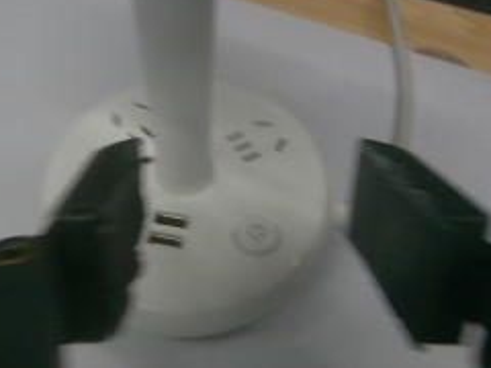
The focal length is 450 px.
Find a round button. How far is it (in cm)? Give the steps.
Pixel: (256, 236)
Edges: (236, 237), (279, 237)
Span in the image = 279 - 236 = 43 px
Physical span ≈ 1.6 cm
Distance = focal length · physical span / span in the image = 450 · 1.6 / 43 = 16.7 cm
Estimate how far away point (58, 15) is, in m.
0.300
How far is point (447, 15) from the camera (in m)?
0.336
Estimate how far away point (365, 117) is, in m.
0.241
